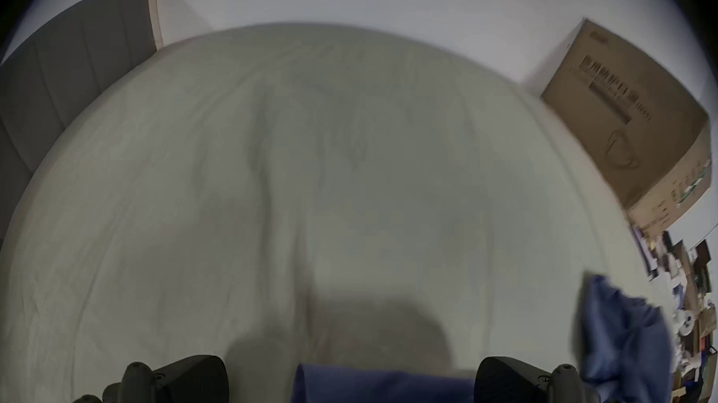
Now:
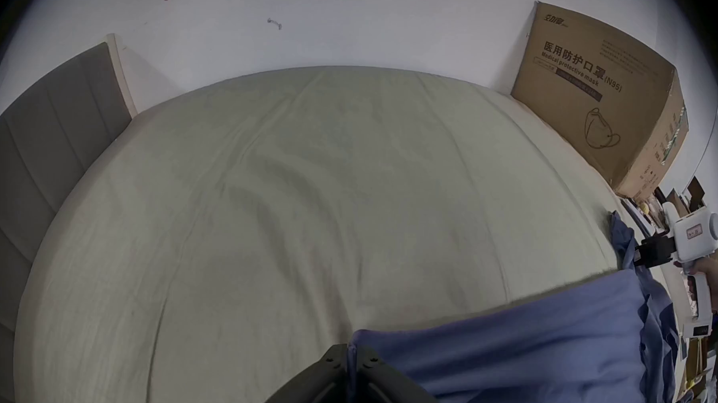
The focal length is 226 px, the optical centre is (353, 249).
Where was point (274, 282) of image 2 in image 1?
[243, 174]
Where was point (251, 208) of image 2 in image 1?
[245, 115]
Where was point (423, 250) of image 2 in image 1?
[411, 176]
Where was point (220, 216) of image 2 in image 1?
[214, 120]
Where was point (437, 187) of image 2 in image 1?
[440, 132]
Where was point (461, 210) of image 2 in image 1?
[462, 156]
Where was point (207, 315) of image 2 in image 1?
[169, 199]
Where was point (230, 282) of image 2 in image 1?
[201, 171]
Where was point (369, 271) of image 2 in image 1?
[346, 180]
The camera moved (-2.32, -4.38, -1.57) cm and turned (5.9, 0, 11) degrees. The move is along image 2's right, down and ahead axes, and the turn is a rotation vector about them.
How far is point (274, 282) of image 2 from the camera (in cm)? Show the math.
Same point in image 1: (243, 174)
Lens distortion: too large to triangulate
Depth ≈ 15.1 cm
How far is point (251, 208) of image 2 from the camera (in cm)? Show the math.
Same point in image 1: (245, 115)
Lens distortion: too large to triangulate
Depth ≈ 18.9 cm
